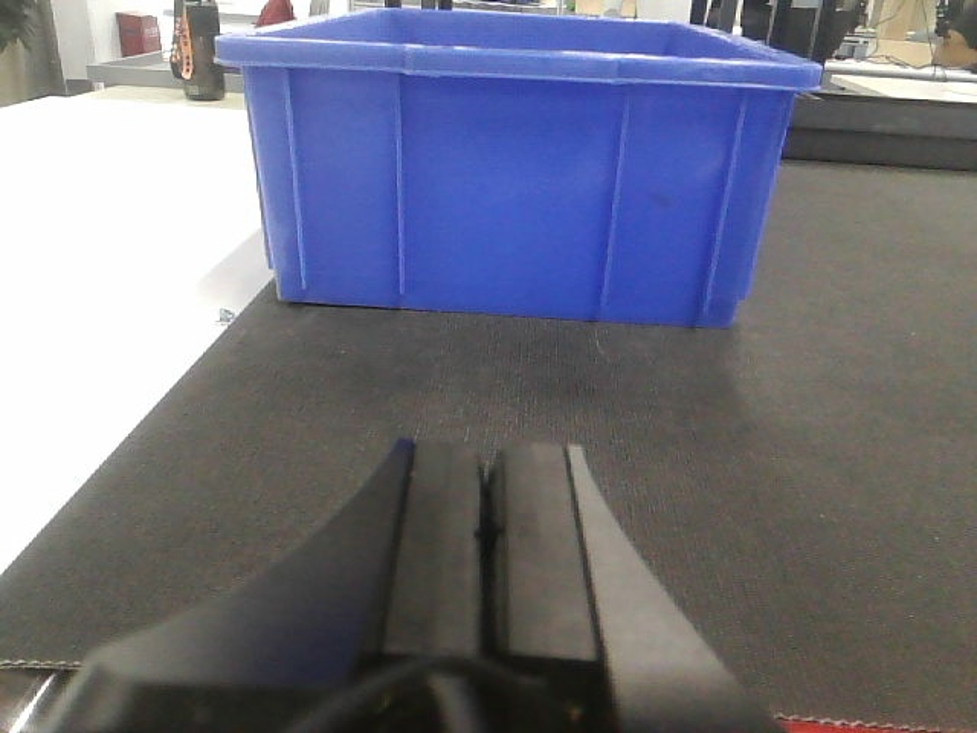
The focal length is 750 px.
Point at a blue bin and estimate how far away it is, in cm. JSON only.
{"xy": [512, 170], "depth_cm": 47.0}
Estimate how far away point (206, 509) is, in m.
0.324
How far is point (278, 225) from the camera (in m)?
0.500
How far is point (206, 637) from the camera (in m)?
0.070
